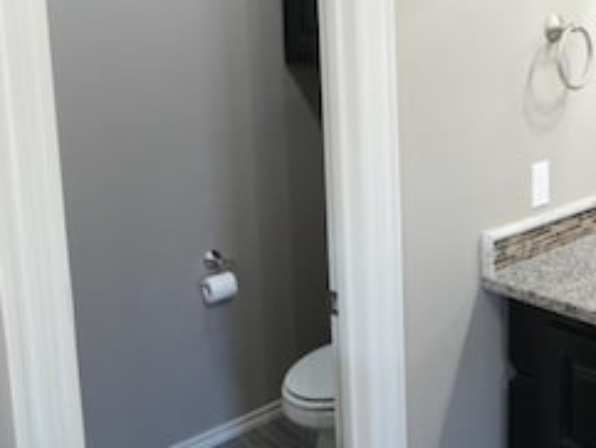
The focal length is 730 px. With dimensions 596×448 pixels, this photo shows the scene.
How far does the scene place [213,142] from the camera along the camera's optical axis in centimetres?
269

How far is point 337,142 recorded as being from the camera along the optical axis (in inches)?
63.3

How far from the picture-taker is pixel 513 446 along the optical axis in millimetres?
2064

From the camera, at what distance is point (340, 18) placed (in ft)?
5.00

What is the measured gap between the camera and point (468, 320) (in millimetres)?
1941

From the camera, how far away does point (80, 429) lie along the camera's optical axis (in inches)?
53.1

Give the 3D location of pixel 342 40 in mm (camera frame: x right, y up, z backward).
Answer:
(97, 397, -1534)

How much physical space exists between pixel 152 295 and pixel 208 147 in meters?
0.56

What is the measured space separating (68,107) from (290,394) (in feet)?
3.80

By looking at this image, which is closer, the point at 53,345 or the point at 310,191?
the point at 53,345

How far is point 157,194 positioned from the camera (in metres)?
2.61

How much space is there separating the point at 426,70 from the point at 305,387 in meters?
1.21

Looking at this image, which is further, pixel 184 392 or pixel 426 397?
pixel 184 392

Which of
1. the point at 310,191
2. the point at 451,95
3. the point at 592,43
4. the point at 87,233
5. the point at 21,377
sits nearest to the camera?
the point at 21,377

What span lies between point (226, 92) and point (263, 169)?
13.7 inches

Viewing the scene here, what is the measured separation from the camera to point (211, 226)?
2.77m

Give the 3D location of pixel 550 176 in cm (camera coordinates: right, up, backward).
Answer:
(72, 14, -204)

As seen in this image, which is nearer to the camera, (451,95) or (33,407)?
(33,407)

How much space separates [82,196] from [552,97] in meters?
1.52

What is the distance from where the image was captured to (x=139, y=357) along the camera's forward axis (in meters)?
2.73

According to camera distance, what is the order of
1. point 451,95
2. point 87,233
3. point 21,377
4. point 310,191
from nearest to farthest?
1. point 21,377
2. point 451,95
3. point 87,233
4. point 310,191

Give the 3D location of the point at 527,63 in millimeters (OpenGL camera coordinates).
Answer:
(621, 434, -1897)

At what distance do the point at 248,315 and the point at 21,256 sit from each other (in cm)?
180
